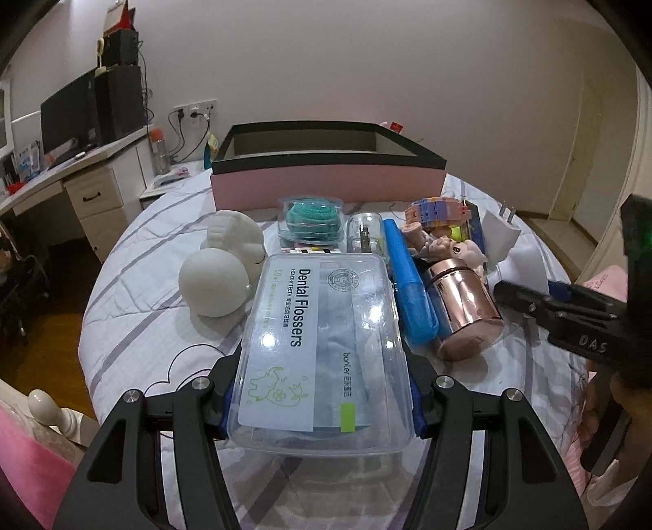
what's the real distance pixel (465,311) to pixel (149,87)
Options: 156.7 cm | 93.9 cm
156.7 cm
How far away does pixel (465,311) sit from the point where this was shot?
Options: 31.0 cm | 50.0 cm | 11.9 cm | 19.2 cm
11.9 cm
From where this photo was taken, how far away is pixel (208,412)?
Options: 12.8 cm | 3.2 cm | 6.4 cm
6.4 cm
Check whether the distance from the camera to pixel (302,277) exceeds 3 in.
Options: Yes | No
Yes
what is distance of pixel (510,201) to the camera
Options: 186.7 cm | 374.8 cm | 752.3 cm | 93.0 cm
186.7 cm
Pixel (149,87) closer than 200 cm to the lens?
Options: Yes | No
Yes
